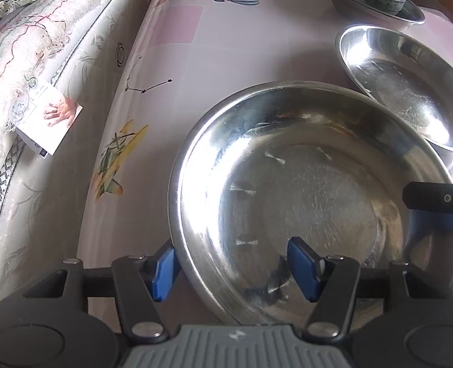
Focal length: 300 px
[request] Work out how far the surface at (266, 220) is from the camera's viewpoint.
[reply] 17.8 cm
[request] Looking at this photo, is the pink patterned cloth @ (201, 33) or the steel plate @ (312, 197) farther from where the picture was taken?
[reply] the pink patterned cloth
[request] In terms of distance from the camera, does the surface at (272, 288) exceed the surface at (24, 230)?
[reply] no
